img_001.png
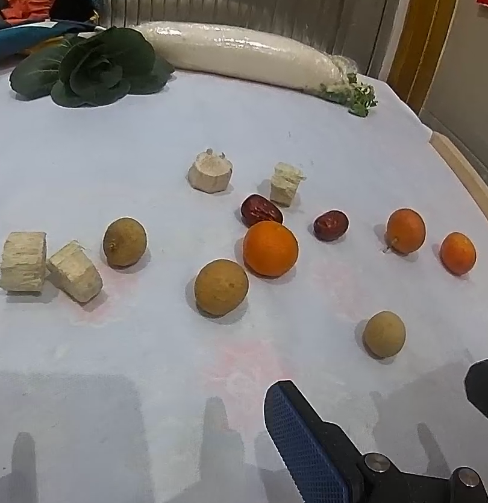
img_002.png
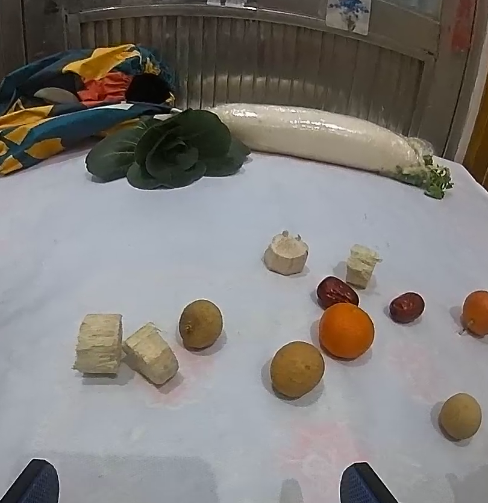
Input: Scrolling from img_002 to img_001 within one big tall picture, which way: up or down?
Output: down
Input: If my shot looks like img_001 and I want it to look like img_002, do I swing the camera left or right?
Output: left
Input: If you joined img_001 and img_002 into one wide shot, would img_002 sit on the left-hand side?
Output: yes
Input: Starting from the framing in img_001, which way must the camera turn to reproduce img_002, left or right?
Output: left
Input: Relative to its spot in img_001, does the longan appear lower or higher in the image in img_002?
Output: lower
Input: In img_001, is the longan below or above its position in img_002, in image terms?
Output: above
